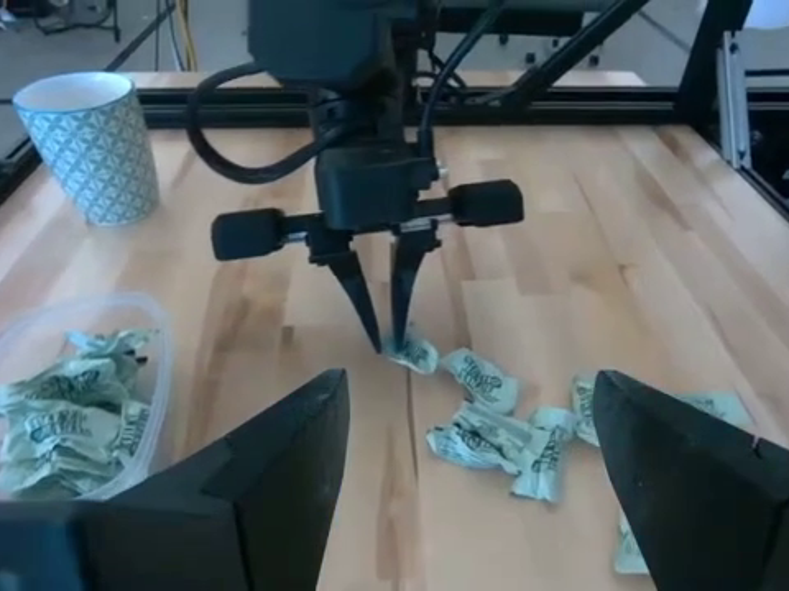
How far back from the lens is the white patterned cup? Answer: Its depth is about 40.1 cm.
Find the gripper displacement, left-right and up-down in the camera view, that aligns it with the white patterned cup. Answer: Needs 26.7 cm left and 3.0 cm up to point at the white patterned cup.
